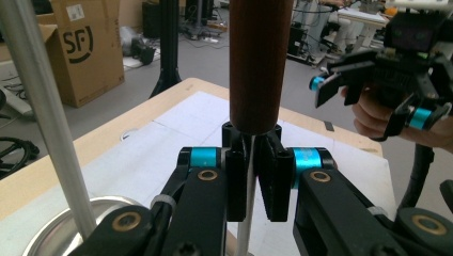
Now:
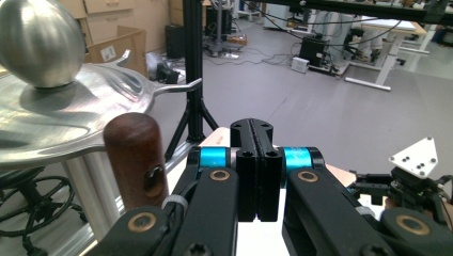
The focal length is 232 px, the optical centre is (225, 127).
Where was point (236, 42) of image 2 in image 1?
[216, 27]
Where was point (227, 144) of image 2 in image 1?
[196, 90]
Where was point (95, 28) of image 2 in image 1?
out of view
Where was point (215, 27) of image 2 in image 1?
[195, 10]
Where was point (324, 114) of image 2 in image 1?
[299, 98]
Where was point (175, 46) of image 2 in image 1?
[152, 24]
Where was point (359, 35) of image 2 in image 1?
[335, 30]
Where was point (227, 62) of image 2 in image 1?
[206, 45]
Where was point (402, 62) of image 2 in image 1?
hidden
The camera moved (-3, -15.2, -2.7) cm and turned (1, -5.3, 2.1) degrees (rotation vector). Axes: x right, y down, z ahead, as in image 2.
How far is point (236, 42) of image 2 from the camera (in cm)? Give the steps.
In image 1: (216, 27)
Lens distortion: small
Corrected for the turn = (216, 27) rotated by (-1, 5.3, -2.1) degrees = (234, 32)
Shift in y = 32 − 42 = -10 px
Pixels from centre = 32 − 127 = -95 px
Depth = (focal length × move down − pixels from centre × move ahead) / shift = (232 × (-15.2) − (-95) × (-2.7)) / (-10) = (-3526.4 − 256.5) / (-10) = -3782.9 / (-10) = 378.3 cm
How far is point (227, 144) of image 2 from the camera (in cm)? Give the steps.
In image 1: (196, 90)
Lens distortion: small
Corrected for the turn = (196, 90) rotated by (-1, 5.3, -2.1) degrees = (216, 95)
Shift in y = 95 − 144 = -49 px
Pixels from centre = 95 − 127 = -32 px
Depth = (focal length × move down − pixels from centre × move ahead) / shift = (232 × (-15.2) − (-32) × (-2.7)) / (-49) = (-3526.4 − 86.4) / (-49) = -3612.8 / (-49) = 73.7 cm
